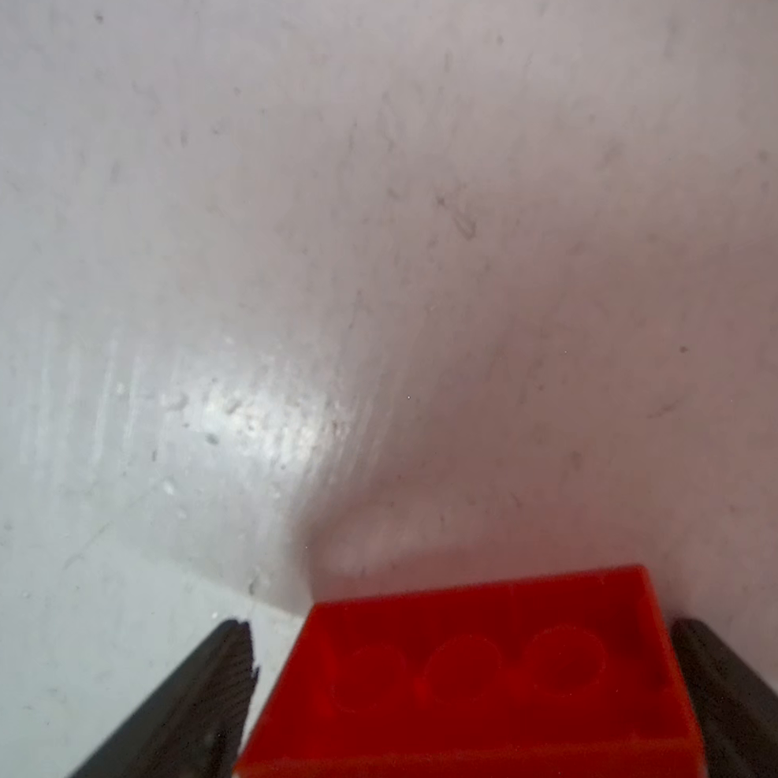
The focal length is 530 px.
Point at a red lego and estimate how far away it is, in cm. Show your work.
Position in the image: (495, 699)
Endpoints: (271, 694), (686, 694)
Size in pixels = 686 - 271 = 415 px
Physical size ~ 6.0 cm
Distance = focal length * physical size / size in pixels = 530 * 6.0 / 415 = 7.7 cm
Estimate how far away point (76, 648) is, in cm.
11.6
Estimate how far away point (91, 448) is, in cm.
10.1
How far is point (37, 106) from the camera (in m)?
0.084
